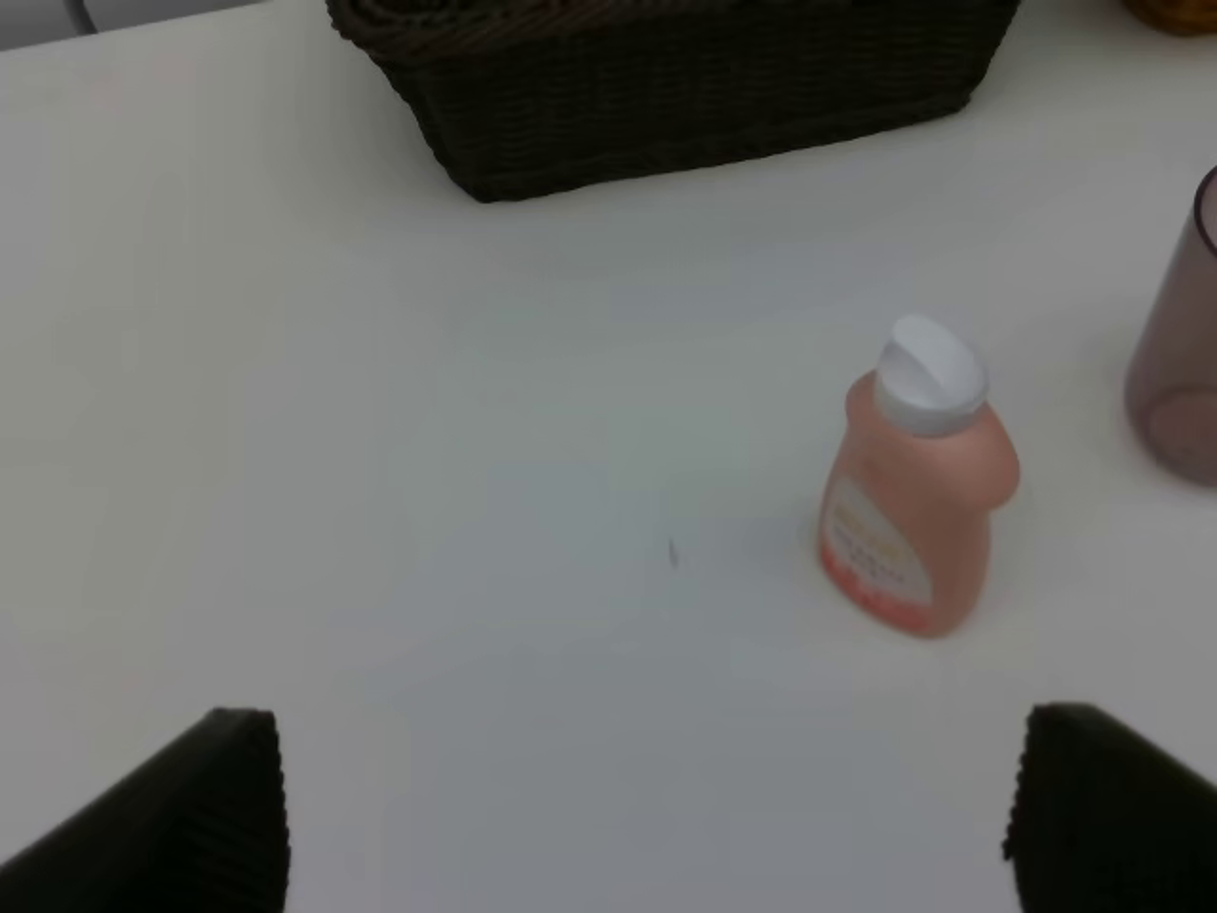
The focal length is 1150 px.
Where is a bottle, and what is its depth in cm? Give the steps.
Pixel: (917, 485)
Edges: (840, 449), (1003, 505)
Apparent size = √((1003 − 840)² + (505 − 449)²) = 172 px
True size ≈ 4.8 cm
Distance = focal length × true size ÷ apparent size = 1150 × 4.8 ÷ 172 = 32.1 cm
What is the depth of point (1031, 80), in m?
0.532
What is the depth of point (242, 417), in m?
0.432
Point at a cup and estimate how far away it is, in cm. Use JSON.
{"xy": [1178, 364], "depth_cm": 36.5}
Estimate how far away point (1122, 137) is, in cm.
50.7
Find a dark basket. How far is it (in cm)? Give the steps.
Pixel: (666, 97)
Edges: (405, 101), (968, 101)
Apparent size = 968 − 405 = 563 px
True size ≈ 24.4 cm
Distance = focal length × true size ÷ apparent size = 1150 × 24.4 ÷ 563 = 49.8 cm
